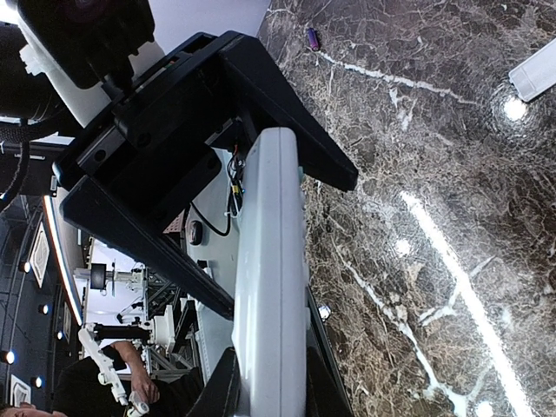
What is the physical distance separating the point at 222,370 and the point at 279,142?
0.251 ft

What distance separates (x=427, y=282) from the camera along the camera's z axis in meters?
0.185

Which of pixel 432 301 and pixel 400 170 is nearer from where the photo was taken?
pixel 432 301

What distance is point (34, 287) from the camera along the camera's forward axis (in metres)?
3.699

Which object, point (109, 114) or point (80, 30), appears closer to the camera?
point (80, 30)

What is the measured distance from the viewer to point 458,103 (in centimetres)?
17.1

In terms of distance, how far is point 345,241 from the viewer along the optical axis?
27.2cm

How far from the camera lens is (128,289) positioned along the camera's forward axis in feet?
10.178

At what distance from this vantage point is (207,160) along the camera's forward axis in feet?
0.511

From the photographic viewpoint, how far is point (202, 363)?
0.671 meters

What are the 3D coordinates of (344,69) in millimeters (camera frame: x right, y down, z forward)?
(81, -151, 292)

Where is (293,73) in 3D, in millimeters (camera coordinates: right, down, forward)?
(34, -197, 402)

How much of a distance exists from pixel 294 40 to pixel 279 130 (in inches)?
14.86

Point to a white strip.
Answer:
(537,73)

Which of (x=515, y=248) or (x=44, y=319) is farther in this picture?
(x=44, y=319)

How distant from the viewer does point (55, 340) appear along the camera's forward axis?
3.759m
